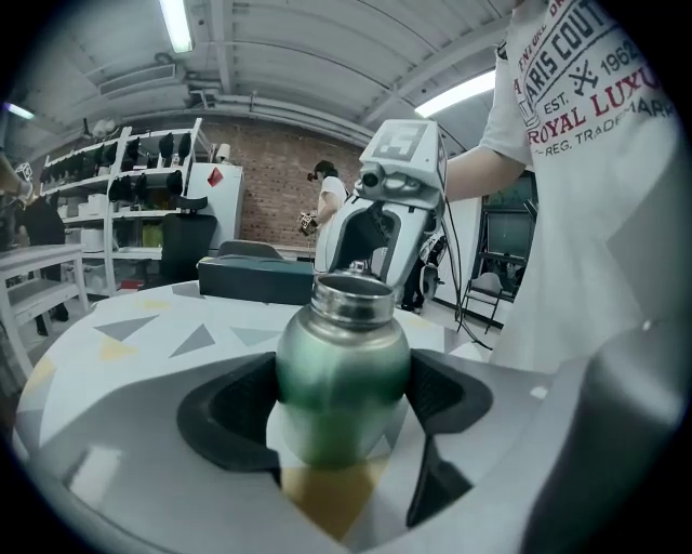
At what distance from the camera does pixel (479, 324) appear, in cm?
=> It's roughly 230.6 centimeters from the lens.
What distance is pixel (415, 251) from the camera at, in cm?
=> It's roughly 14.7 centimeters from the lens.
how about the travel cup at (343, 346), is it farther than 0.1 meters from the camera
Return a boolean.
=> False
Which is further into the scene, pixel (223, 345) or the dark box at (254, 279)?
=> I think the dark box at (254, 279).
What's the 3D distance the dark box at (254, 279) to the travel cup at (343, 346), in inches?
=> Around 11.3 inches.
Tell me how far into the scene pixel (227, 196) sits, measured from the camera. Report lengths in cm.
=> I'd estimate 129.9 centimeters.
